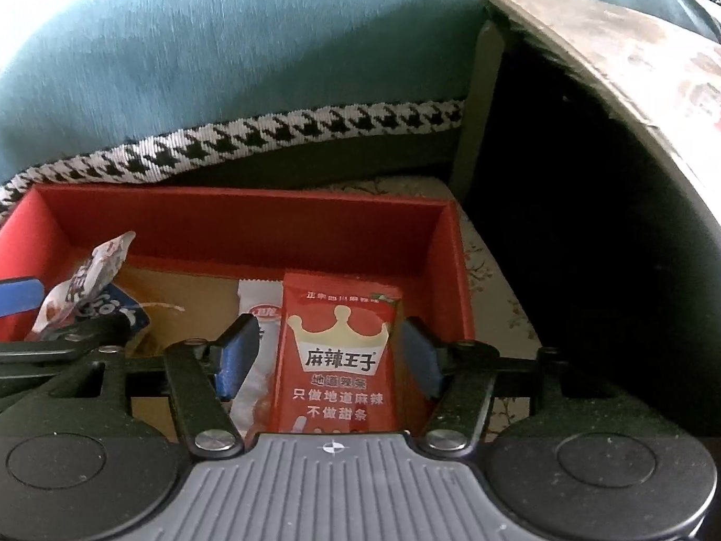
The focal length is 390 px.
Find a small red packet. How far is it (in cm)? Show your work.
Pixel: (335, 370)
Endpoints: (278, 352), (391, 354)
Size in the image = √((391 - 278)² + (354 - 352)²) = 113 px
True size ≈ 5.4 cm
Distance from the camera = focal length × true size / size in the image = 390 × 5.4 / 113 = 18.6 cm
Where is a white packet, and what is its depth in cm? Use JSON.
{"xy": [259, 296], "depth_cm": 23.2}
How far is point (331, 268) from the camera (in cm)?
24.1
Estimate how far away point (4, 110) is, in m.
0.178
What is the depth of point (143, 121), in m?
0.197
